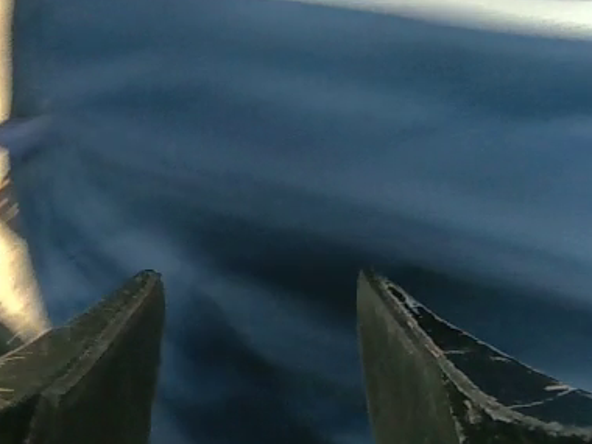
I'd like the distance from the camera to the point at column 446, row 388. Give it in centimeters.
8.2
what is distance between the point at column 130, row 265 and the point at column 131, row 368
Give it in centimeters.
6.3
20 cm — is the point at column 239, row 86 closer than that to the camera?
Yep.
